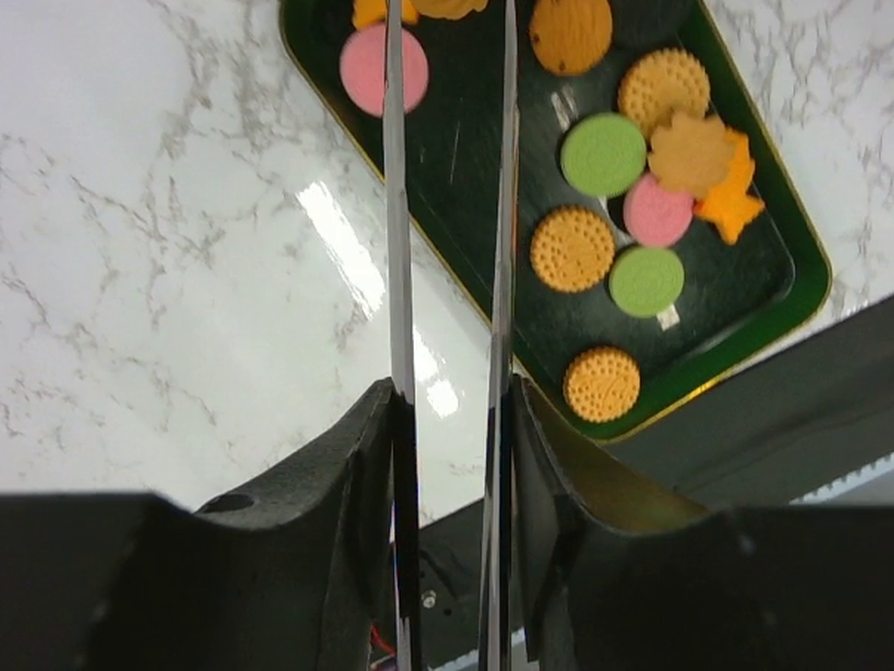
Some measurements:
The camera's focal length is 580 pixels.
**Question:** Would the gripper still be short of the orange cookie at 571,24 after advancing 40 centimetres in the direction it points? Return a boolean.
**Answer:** false

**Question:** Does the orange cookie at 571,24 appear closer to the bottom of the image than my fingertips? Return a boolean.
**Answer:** false

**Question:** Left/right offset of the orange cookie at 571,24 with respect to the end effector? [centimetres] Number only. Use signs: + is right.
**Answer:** 5.8

